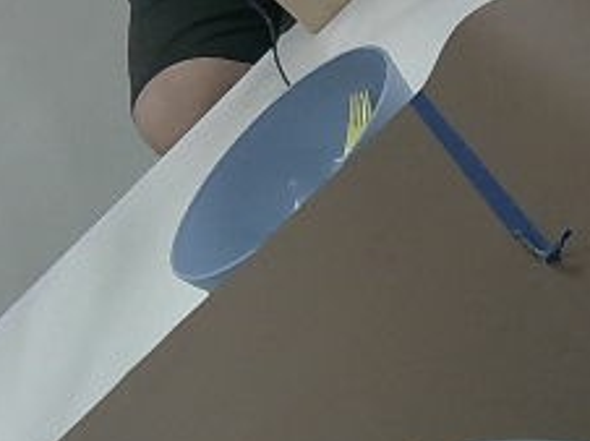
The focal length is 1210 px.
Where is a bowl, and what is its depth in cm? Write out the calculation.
Pixel: (296, 144)
Edge pixels: (172, 269), (387, 55)
Span in pixels = √((387 − 172)² + (269 − 55)²) = 303 px
Physical span ≈ 19.5 cm
Depth = focal length × physical span / span in pixels = 1210 × 19.5 / 303 = 77.9 cm
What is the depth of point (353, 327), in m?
0.545
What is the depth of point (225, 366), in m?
0.614
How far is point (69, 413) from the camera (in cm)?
101.7
